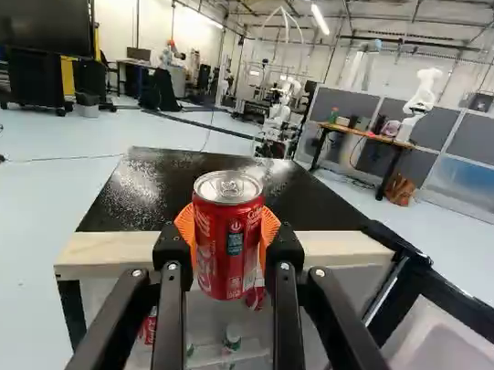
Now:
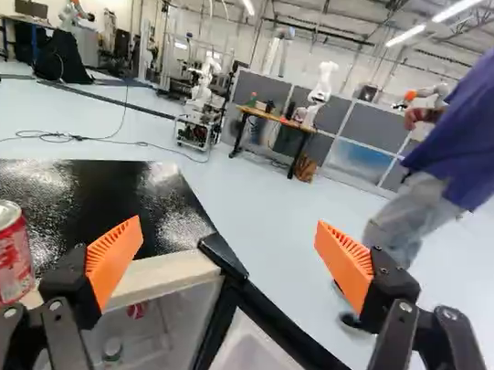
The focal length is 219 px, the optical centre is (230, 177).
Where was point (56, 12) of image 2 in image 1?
[156, 54]
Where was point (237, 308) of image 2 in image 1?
[420, 295]
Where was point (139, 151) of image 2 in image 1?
hidden
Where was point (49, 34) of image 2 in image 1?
[151, 73]
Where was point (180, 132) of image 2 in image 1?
[257, 149]
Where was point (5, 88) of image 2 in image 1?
[119, 115]
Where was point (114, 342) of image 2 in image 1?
[234, 330]
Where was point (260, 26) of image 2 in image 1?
[335, 45]
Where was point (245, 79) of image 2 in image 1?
[324, 95]
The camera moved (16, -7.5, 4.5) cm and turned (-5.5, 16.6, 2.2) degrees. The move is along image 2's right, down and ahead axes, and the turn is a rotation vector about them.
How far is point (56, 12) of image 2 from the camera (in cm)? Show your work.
In image 1: (156, 54)
Lens distortion: too large to triangulate
Estimated depth ≈ 532.8 cm
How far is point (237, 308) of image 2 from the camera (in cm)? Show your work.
In image 1: (420, 295)
Lens distortion: small
Without the rotation = (420, 295) rotated by (5.5, -16.6, -2.2) degrees = (327, 247)
Parallax in x = 327 - 237 = 90 px
Pixels from centre = 327 - 230 = 97 px
Depth = (focal length * move right - pixels from centre * move ahead) / parallax = (219 * 16 - 97 * 4.5) / 90 = (3504 - 436.5) / 90 = 3067.5 / 90 = 34.1 cm
